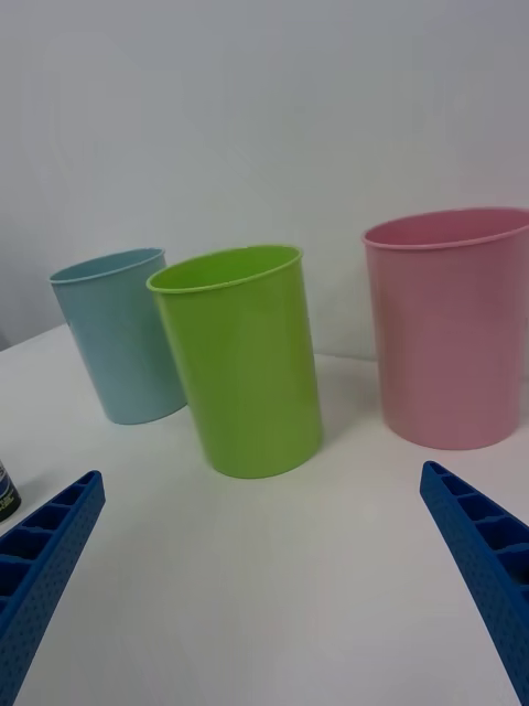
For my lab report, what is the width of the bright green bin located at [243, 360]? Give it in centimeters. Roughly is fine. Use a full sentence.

Width-wise, the bright green bin located at [243, 360] comes in at 14 cm.

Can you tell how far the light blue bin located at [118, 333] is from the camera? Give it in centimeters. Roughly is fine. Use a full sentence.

The camera sees the light blue bin located at [118, 333] at a depth of 56 cm.

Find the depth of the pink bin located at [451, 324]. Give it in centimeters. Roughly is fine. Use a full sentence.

Along the camera's viewing axis, the pink bin located at [451, 324] is 37 cm out.

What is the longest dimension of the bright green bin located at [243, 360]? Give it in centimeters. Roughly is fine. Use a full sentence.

Physically, the bright green bin located at [243, 360] is about 26 cm in length.

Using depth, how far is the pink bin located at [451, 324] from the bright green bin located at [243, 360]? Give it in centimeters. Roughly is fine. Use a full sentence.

Between the pink bin located at [451, 324] and the bright green bin located at [243, 360], the distance is 18 cm.

